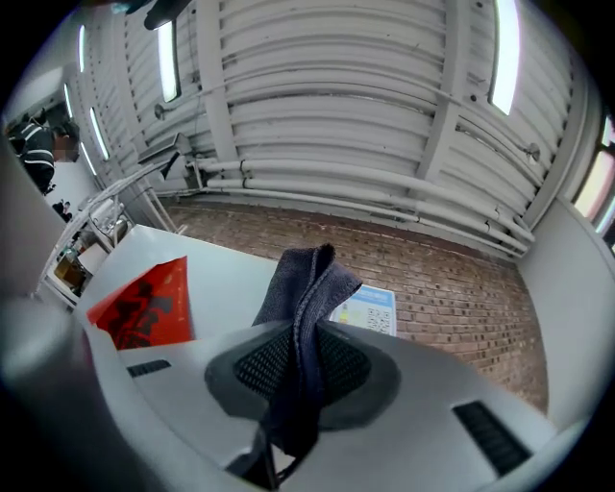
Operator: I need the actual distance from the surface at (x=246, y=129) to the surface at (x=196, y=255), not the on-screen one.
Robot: It's about 164.6 centimetres.
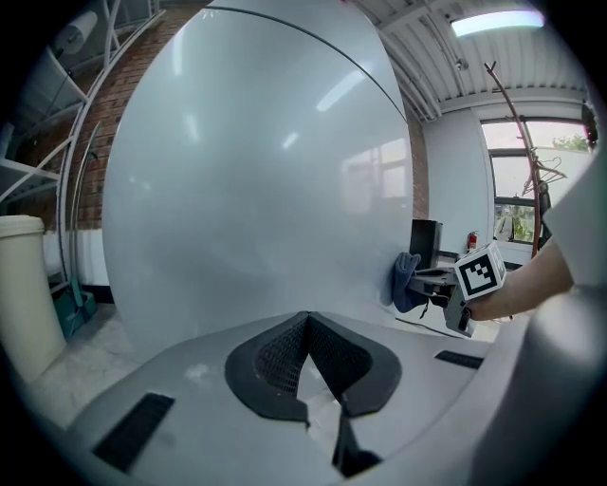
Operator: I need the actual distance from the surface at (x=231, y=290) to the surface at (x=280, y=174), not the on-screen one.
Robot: It's about 11.5 centimetres.
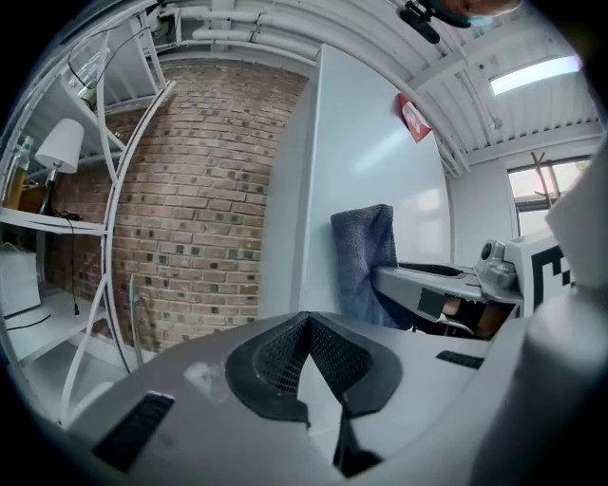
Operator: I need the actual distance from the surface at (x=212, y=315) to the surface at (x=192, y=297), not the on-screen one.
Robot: It's about 13.6 centimetres.
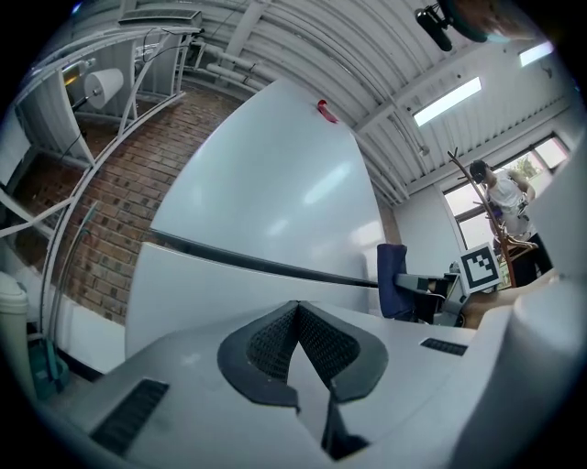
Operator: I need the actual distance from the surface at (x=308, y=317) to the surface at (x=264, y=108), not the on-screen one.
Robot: It's about 40.9 centimetres.
